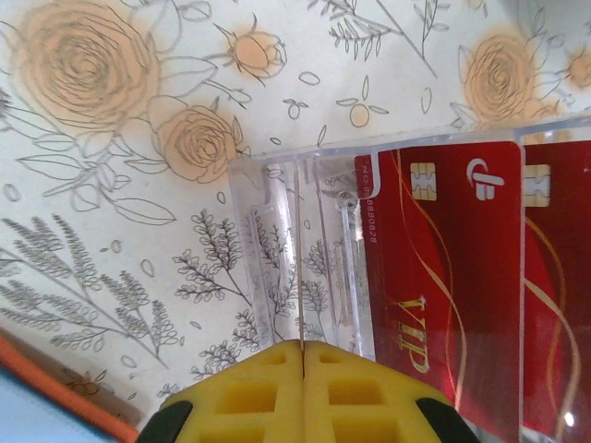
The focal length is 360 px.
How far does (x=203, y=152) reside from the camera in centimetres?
13.0

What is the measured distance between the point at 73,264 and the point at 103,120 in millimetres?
50

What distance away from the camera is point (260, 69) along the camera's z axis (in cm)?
13.2

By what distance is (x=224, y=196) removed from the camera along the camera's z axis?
0.445 ft

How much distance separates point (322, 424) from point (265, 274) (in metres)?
0.09

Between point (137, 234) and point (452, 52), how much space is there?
0.498 feet

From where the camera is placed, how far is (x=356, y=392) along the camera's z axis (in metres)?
0.07

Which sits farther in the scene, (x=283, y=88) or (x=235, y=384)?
(x=283, y=88)

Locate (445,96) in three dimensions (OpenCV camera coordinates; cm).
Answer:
(6.6, -5.6, 16.1)

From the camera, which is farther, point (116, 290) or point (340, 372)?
point (116, 290)

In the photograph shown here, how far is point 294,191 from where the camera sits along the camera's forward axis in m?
0.14

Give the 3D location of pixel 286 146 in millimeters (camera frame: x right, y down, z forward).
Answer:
(-4, -29, 140)

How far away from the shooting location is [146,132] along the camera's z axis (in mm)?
123

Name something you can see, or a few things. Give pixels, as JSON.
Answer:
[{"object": "clear plastic rack", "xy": [269, 222]}]

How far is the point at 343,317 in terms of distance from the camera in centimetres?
15.6

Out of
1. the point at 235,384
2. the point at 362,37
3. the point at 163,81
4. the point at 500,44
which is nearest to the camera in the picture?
the point at 235,384

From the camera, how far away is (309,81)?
0.456ft

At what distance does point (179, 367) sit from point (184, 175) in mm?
75
